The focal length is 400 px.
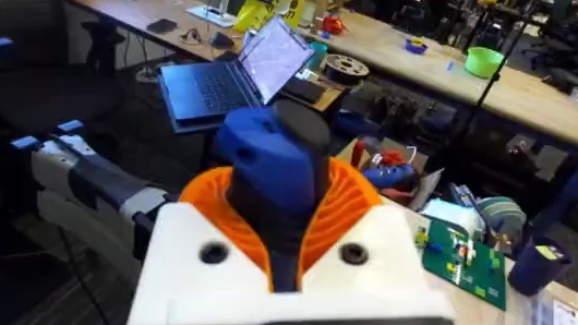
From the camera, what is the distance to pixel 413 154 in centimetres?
124.6

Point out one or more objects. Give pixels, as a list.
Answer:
- blue barrel (273, 166)

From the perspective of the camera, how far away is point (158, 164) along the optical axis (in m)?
2.126

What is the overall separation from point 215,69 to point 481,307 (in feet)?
3.090

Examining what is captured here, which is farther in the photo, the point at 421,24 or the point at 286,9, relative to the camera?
the point at 421,24

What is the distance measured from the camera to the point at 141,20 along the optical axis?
5.604 ft

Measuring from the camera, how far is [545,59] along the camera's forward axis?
5864 millimetres

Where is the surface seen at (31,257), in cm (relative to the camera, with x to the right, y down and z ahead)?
(-98.6, 36.5, 150.2)

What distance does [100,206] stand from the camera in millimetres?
456

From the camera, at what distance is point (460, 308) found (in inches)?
27.87

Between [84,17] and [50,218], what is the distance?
1933 mm

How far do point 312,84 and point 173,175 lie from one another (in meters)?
0.934

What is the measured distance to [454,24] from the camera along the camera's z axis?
478.0 centimetres

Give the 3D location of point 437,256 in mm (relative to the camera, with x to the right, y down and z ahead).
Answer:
(289, 183, 801)

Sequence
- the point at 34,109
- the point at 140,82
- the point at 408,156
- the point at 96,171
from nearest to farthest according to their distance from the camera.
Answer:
the point at 96,171, the point at 408,156, the point at 34,109, the point at 140,82

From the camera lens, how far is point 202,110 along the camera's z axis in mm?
1031

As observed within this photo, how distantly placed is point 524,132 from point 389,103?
1.037 m

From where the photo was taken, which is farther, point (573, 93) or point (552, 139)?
point (573, 93)
